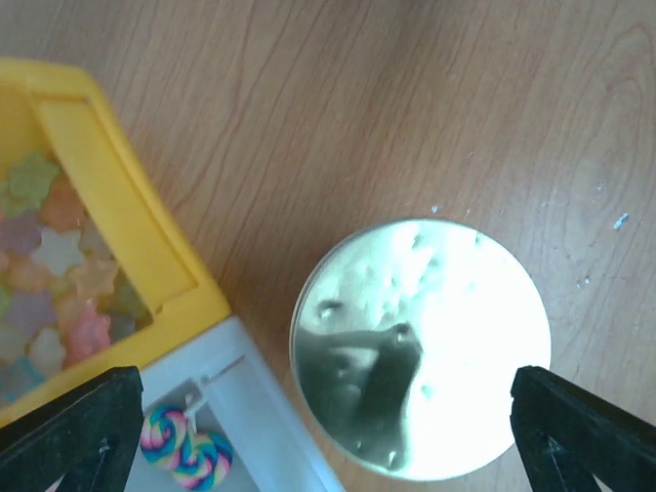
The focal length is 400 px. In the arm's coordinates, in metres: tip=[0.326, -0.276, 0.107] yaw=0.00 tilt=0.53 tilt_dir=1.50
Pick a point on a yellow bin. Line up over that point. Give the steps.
Yellow bin: at (124, 196)
Where the gripper would land: (323, 369)
Gap right in the image ≈ -0.075 m
Gap up in the image ≈ 0.060 m
Image right, in the arm's axes = (cos(yaw), sin(yaw)) = (cos(0.00), sin(0.00)) = (1.000, 0.000)
Image up, in the arm's axes = (-sin(yaw), cos(yaw)) = (0.000, 1.000)
Move = gap right · image right + gap up · image up = -0.075 · (1.000, 0.000) + 0.060 · (0.000, 1.000) = (-0.075, 0.060) m
Goal = tip + move = (0.326, -0.276) + (-0.075, 0.060) = (0.251, -0.216) m
Distance to move = √((-0.075)² + 0.060²) = 0.096 m
Lined up before moving (within 0.02 m)? 0.096 ≥ 0.02, so no
